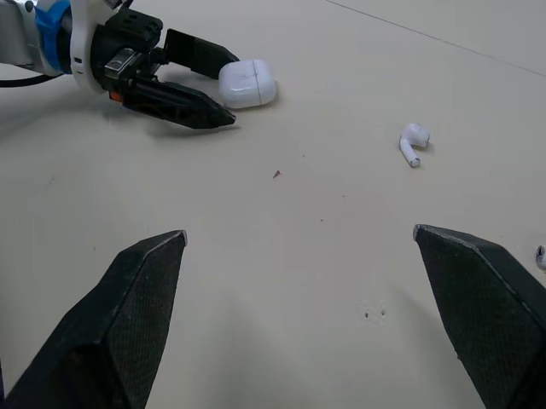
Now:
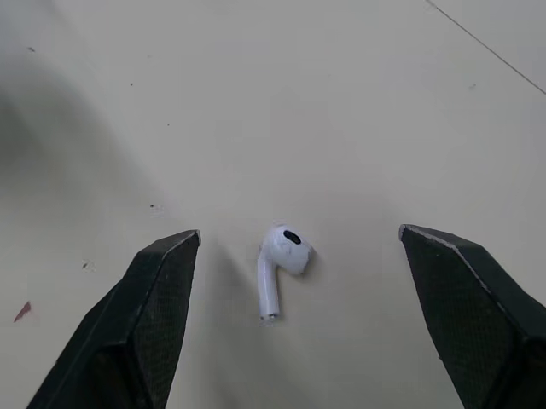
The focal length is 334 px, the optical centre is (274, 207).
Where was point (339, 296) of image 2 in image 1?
[487, 153]
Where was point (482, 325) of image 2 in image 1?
on the gripper
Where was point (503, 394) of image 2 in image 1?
on the gripper
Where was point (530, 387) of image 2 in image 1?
on the gripper
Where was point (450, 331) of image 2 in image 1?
on the gripper
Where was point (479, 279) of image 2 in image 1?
on the gripper
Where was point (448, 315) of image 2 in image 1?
on the gripper
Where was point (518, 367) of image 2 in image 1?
on the gripper
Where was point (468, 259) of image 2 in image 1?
on the gripper
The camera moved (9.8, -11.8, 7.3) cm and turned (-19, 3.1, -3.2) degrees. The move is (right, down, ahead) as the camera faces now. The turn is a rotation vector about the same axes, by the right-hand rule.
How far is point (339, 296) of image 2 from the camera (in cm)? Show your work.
Same point in image 1: (487, 153)
Lens distortion: small
With the camera's turn undone = (487, 153) rotated by (19, -3.1, 3.2) degrees = (490, 46)
Shift in y = 46 − 296 = -250 px
Pixels from centre = 46 − 207 = -161 px
Depth = (focal length × move down − pixels from centre × move ahead) ÷ shift = (334 × (-11.8) − (-161) × 7.3) ÷ (-250) = (-3941.2 − (-1175.3)) ÷ (-250) = -2765.9 ÷ (-250) = 11.1 cm
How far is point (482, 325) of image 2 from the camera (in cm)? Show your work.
Same point in image 1: it moves with the camera, so can't triangulate
Depth ≈ 6.3 cm
